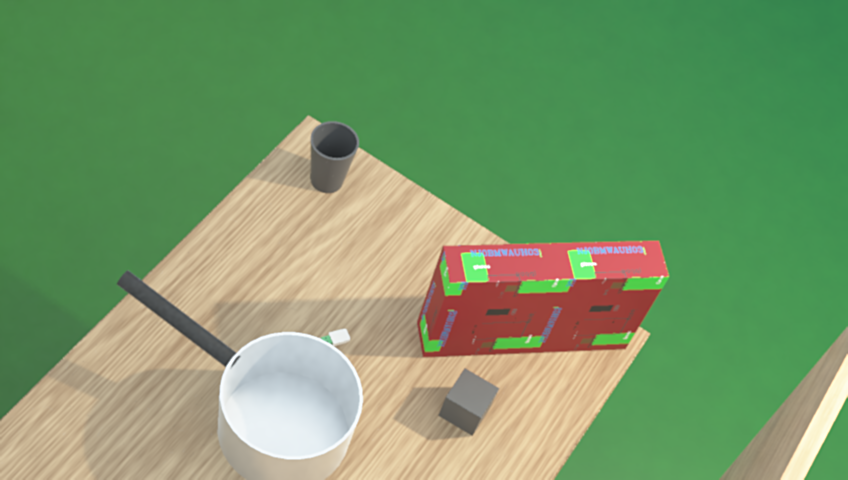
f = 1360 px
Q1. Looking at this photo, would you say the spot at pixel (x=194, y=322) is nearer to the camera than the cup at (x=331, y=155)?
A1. Yes

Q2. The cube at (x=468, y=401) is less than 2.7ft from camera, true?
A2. No

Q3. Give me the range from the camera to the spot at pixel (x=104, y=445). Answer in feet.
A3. ~5.4ft

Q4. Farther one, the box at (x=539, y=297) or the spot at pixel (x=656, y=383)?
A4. The spot at pixel (x=656, y=383)

